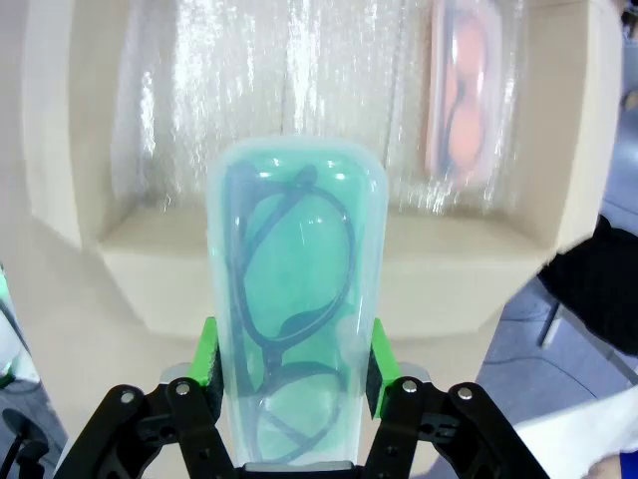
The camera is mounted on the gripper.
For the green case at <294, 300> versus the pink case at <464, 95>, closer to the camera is the green case.
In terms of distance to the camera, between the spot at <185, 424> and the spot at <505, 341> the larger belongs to the spot at <505, 341>.
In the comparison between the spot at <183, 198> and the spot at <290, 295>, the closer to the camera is the spot at <290, 295>.
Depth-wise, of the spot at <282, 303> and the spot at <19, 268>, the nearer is the spot at <282, 303>.
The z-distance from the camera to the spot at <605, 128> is 253 mm.
